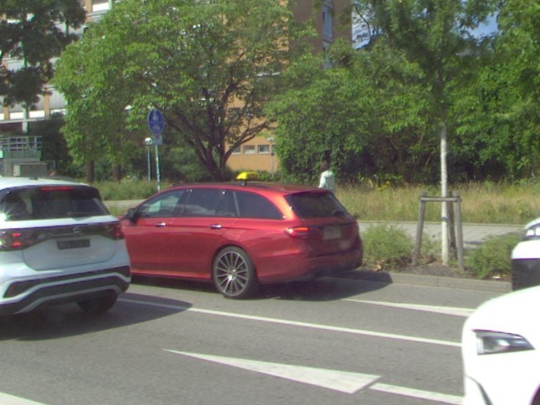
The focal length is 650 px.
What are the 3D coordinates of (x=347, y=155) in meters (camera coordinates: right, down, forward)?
(3.50, -2.01, 28.59)

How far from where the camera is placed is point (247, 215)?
8449 millimetres

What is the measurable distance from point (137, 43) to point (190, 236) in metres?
11.9

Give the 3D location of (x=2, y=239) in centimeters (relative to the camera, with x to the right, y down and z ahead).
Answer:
(-255, 34, 648)

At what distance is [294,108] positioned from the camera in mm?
21862

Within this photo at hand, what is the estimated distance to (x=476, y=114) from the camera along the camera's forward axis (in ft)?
81.8

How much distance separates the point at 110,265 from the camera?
7.17m

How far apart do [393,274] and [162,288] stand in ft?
11.1

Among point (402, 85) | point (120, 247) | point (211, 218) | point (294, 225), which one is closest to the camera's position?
point (120, 247)

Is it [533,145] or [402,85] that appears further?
[533,145]

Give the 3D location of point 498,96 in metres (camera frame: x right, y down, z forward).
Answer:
(9.81, -4.35, 26.93)

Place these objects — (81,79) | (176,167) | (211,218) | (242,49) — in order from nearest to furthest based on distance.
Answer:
(211,218)
(81,79)
(242,49)
(176,167)

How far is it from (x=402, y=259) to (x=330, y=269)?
100.0 inches

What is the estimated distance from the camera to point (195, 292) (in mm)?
8960

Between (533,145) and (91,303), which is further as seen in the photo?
(533,145)

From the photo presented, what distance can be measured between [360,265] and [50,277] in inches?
167

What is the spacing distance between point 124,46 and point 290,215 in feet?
42.0

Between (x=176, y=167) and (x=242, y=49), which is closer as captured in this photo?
(x=242, y=49)

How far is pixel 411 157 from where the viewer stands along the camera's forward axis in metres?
27.1

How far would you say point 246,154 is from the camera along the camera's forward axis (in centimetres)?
6372

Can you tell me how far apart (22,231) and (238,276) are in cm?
292

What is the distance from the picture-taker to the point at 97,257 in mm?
7118

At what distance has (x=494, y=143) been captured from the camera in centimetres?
2680
